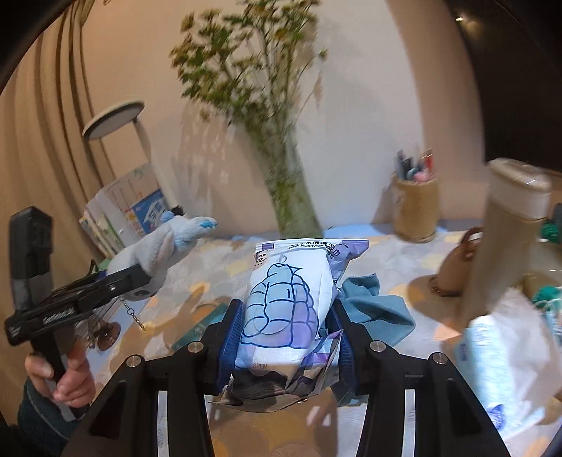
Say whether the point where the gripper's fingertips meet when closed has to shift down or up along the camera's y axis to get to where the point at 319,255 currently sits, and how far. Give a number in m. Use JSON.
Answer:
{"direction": "up", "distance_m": 0.032}

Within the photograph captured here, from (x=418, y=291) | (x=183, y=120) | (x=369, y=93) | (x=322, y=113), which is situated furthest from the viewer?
(x=183, y=120)

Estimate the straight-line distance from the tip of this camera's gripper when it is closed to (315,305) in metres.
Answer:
0.030

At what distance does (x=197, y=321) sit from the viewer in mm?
345

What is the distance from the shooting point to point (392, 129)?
1.057ft

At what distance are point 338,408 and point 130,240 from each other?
0.585m

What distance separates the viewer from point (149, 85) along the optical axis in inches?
14.81

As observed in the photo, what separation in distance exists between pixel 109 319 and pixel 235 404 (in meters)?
0.551

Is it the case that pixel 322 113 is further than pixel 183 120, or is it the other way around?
pixel 183 120

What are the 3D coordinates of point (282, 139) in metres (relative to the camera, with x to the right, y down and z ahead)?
(-0.002, -0.187, 0.338)

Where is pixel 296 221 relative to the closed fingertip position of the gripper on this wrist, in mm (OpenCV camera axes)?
(26, -92, 307)

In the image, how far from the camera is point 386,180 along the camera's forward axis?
0.387 meters

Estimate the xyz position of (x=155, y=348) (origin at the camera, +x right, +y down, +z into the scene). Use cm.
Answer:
(-22.7, 17.8, 30.6)

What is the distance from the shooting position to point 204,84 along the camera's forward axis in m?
0.282

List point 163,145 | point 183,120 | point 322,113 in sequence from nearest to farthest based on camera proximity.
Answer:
point 322,113
point 183,120
point 163,145

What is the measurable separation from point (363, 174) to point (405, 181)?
0.338 feet

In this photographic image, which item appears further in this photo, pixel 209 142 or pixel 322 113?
pixel 209 142

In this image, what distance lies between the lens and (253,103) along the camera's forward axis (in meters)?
0.298

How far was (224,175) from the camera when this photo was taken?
0.495 m

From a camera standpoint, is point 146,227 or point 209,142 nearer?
point 209,142

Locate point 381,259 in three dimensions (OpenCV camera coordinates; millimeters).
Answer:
(165, 19, 339)

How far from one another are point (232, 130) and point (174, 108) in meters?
0.187

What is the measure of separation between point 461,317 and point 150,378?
0.299m

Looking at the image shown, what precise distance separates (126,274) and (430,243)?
43.0 cm

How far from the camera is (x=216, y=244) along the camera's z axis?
0.544 metres

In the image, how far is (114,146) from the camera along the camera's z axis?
0.544 metres

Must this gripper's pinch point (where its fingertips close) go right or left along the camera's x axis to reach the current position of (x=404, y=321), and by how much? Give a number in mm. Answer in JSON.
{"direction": "right", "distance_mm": 79}
